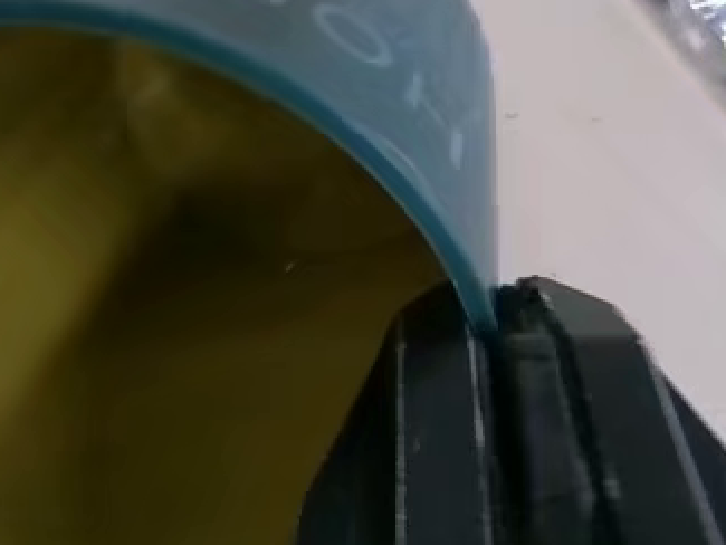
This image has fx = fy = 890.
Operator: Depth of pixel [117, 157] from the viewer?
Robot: approx. 15.4cm
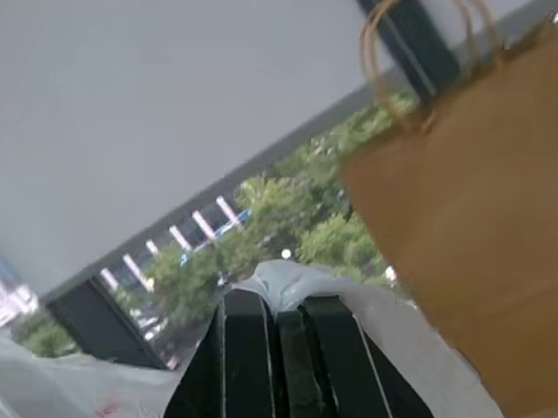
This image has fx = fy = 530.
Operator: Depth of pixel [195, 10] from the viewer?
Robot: approx. 76.6cm
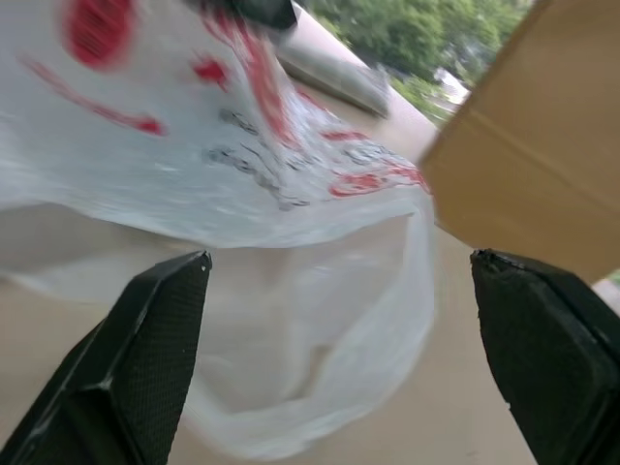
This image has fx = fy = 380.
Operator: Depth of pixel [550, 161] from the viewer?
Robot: approx. 31.2cm
